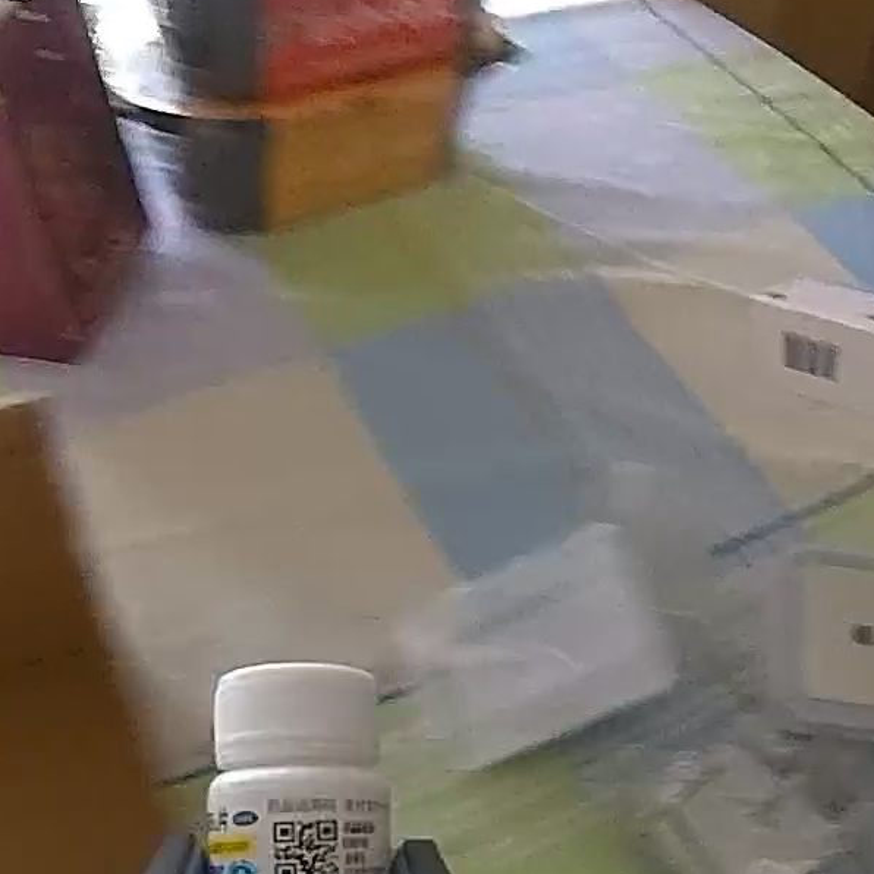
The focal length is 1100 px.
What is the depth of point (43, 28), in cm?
40.3
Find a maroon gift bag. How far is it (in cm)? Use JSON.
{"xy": [21, 176], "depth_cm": 41.1}
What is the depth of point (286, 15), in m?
0.42
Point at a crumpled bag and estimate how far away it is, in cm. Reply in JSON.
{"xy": [747, 821], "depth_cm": 34.1}
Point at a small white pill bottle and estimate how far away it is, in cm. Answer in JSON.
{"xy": [295, 821], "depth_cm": 14.4}
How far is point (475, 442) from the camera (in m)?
0.45
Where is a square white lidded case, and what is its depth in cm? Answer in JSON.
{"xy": [864, 653], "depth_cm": 32.9}
